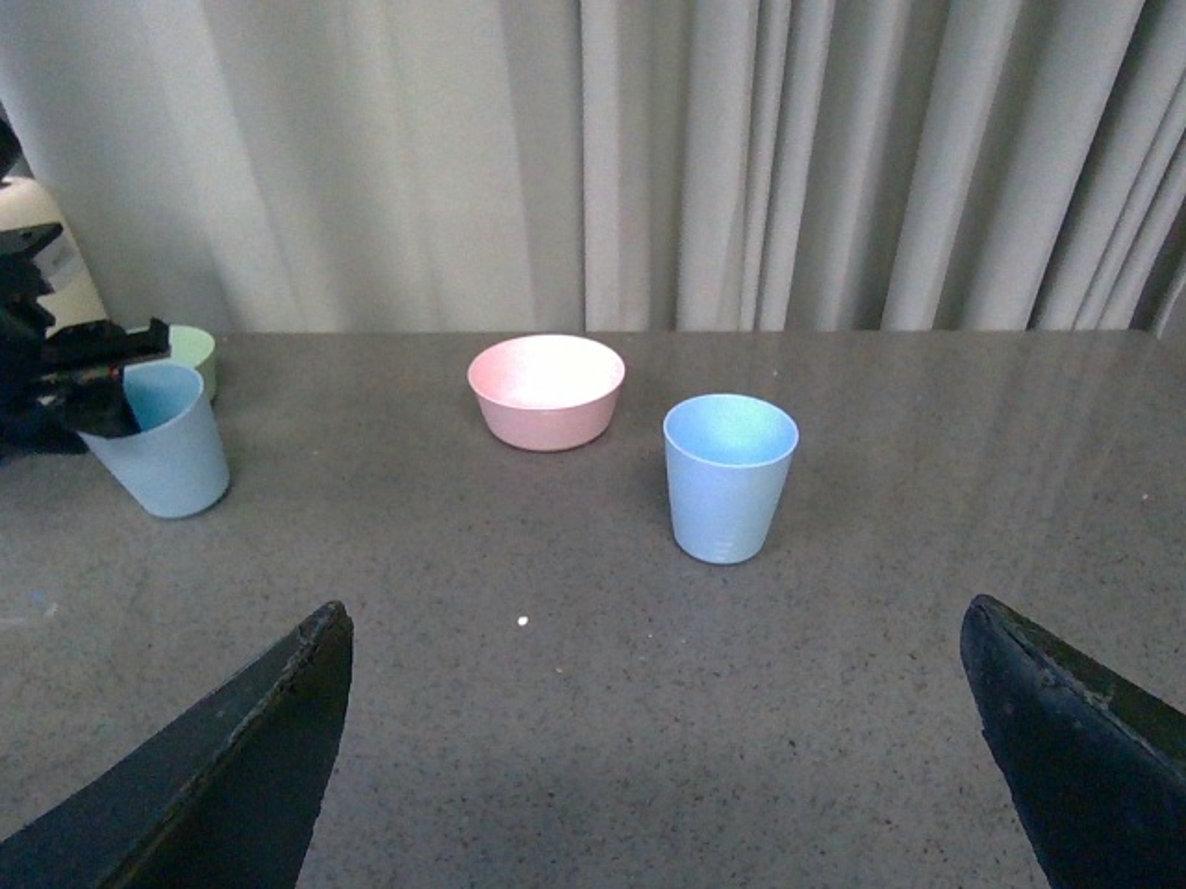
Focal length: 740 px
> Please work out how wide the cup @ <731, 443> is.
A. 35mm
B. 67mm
B
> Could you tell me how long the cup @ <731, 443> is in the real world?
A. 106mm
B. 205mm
A
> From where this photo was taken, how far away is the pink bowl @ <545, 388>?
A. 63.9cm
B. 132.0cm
A
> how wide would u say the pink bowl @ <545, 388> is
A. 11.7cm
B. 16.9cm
A
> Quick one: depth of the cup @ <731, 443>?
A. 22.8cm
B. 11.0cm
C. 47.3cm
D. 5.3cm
C
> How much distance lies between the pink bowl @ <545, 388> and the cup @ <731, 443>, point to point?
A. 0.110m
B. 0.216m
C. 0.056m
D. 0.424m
B
